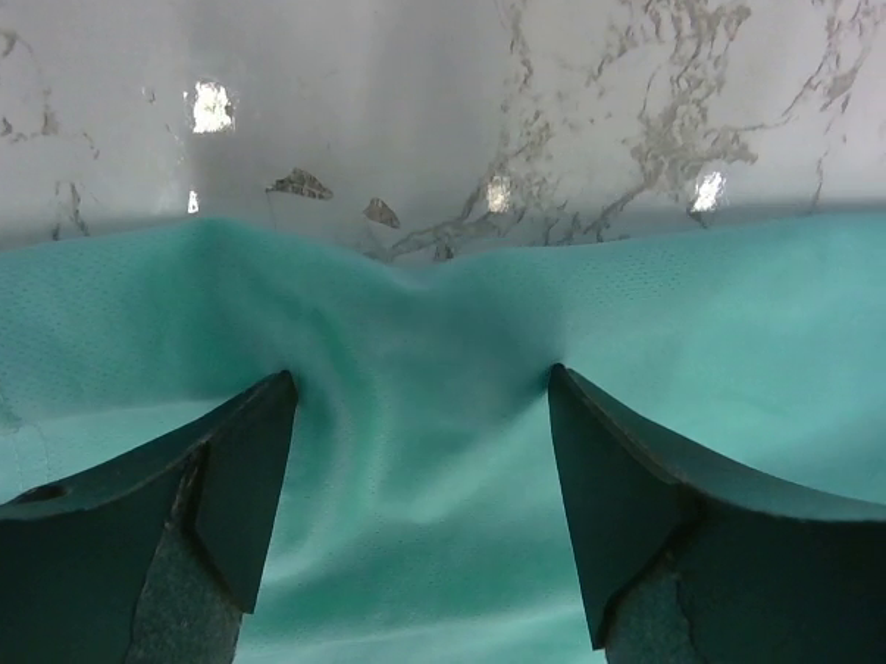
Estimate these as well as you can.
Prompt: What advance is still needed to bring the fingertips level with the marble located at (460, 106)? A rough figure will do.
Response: Roughly 4 centimeters

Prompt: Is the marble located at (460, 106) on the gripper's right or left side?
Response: Right

